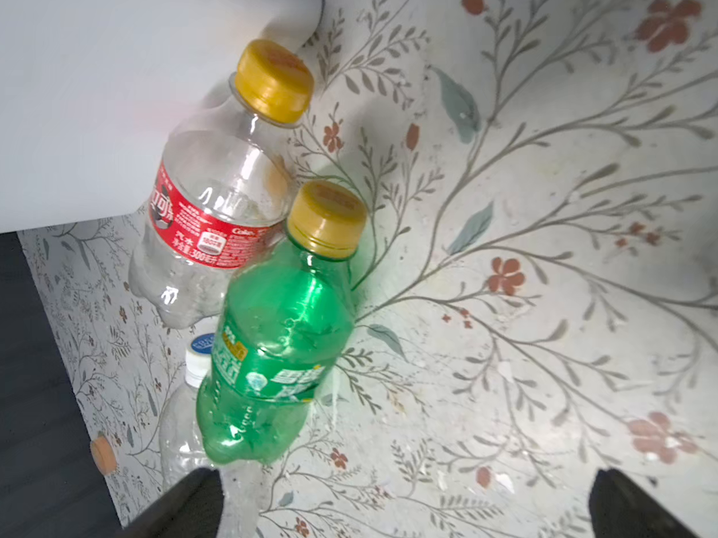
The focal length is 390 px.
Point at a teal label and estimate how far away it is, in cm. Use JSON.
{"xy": [252, 372], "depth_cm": 16.9}
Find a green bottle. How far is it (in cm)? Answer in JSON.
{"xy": [287, 320], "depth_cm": 16.3}
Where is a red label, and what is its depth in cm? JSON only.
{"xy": [211, 241], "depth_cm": 18.0}
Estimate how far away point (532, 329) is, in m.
0.16
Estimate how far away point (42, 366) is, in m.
0.60
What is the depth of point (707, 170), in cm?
11.4
